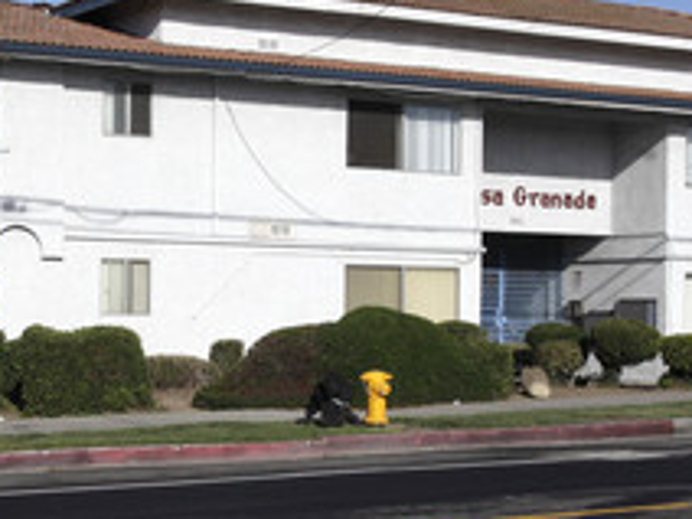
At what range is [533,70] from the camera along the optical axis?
33521 millimetres

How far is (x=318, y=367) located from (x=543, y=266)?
11.1m

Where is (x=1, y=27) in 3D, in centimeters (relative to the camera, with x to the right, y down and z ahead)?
(-539, -362, 2557)

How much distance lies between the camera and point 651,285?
32.8m

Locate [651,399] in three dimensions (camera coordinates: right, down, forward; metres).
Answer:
(4.72, 2.16, 26.24)

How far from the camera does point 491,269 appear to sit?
33.5m

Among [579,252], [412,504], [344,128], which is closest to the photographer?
[412,504]

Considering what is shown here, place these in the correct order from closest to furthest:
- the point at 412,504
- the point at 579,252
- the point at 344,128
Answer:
1. the point at 412,504
2. the point at 344,128
3. the point at 579,252

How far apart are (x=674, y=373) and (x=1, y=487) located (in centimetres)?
1758

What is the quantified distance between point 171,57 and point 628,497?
14.9 metres

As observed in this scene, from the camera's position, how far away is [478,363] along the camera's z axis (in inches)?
1018

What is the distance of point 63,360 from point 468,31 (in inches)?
515

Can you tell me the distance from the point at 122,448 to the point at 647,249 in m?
17.1

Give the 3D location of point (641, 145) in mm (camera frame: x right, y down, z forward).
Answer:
(5825, -2272, 33045)

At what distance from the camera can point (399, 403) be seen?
2492 cm

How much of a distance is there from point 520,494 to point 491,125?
19.1 m

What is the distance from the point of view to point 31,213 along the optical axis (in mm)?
25748

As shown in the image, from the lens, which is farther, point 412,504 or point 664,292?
point 664,292

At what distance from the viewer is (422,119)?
3013cm

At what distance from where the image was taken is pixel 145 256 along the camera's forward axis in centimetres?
2701

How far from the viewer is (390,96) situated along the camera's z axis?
2976 centimetres

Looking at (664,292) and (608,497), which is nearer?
(608,497)

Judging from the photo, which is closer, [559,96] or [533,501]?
[533,501]
